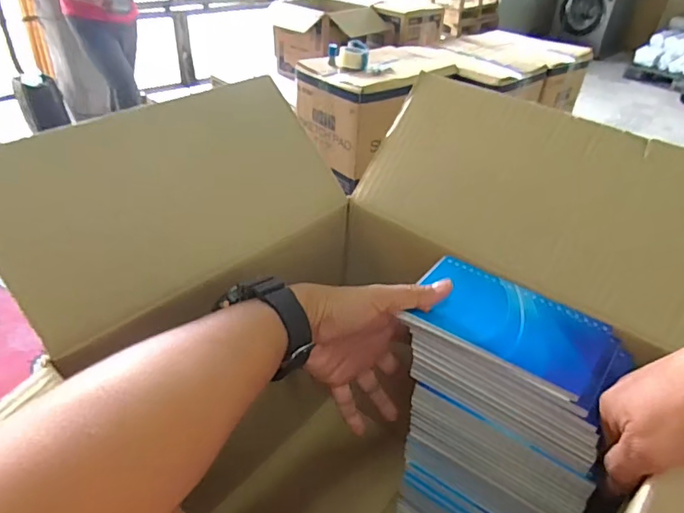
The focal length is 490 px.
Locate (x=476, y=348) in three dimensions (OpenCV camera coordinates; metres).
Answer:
(0.091, 0.062, 0.330)

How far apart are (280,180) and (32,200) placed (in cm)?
20.7

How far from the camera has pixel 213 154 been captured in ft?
1.43

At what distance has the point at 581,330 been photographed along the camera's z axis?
342mm

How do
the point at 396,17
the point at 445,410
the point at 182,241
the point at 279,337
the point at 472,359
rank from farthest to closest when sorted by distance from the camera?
the point at 396,17 → the point at 182,241 → the point at 445,410 → the point at 472,359 → the point at 279,337

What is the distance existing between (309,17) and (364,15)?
0.28 meters

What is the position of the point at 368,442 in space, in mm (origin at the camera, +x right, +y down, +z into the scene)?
(29, 206, 543)

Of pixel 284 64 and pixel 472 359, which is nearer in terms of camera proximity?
pixel 472 359

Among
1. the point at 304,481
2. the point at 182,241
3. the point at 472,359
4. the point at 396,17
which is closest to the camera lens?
the point at 472,359

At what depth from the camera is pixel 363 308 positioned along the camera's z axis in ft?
1.11

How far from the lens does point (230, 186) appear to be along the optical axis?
0.45m

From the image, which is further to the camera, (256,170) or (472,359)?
(256,170)

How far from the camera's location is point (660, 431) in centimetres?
24.0

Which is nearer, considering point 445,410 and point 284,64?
point 445,410

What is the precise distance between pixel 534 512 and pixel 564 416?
0.327 feet

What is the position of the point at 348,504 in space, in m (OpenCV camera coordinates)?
(0.007, 0.260, 0.513)

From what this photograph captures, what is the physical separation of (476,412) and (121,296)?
0.919 ft

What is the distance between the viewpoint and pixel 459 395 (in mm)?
353

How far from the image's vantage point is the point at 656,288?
34.5 cm

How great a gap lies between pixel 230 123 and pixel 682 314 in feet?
1.25

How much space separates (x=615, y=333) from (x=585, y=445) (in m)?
0.09

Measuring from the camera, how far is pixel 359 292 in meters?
0.34

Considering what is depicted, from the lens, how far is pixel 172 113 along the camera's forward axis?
40.5cm
